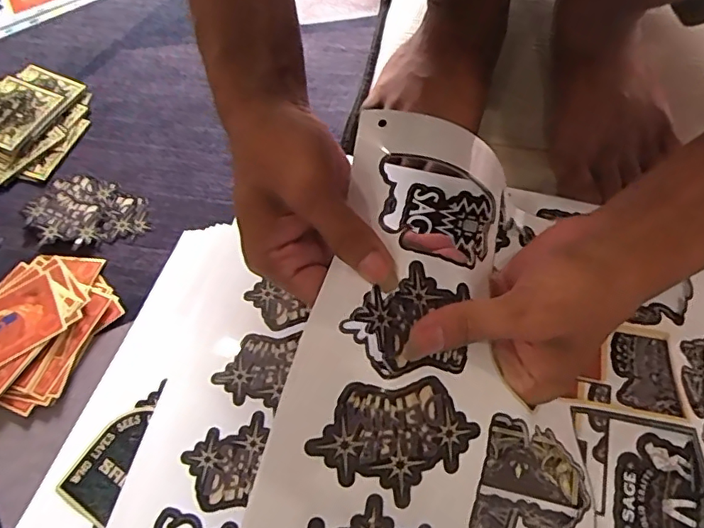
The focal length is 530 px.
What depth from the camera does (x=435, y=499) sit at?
241mm

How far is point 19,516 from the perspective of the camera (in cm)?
33.3

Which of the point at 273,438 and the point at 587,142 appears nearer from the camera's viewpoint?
the point at 273,438

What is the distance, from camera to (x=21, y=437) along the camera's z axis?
35.8 cm

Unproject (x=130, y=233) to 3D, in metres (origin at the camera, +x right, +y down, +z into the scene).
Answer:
(-0.172, -0.024, 0.420)

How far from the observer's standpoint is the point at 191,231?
401mm

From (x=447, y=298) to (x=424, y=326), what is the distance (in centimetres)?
2.5

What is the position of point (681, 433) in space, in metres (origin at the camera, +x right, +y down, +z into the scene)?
(0.191, 0.098, 0.298)

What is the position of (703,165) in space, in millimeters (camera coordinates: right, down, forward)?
(172, -48, 251)

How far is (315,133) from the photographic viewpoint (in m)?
0.26

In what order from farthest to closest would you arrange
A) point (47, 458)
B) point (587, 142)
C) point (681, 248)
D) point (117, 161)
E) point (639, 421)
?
point (117, 161)
point (587, 142)
point (47, 458)
point (639, 421)
point (681, 248)

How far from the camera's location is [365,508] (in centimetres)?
23.6

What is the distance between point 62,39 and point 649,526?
622mm

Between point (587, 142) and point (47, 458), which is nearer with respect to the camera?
point (47, 458)

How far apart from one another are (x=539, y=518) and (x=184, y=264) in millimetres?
282

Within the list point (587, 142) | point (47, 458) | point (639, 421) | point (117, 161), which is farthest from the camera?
point (117, 161)

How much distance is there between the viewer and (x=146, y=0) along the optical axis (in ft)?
1.77

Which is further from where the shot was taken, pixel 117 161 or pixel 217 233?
pixel 117 161

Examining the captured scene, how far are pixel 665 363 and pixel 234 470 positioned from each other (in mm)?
267

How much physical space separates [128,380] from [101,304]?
7.0 cm

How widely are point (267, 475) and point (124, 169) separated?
304 millimetres

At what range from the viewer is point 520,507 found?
0.29 metres

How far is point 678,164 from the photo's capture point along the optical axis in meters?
0.26
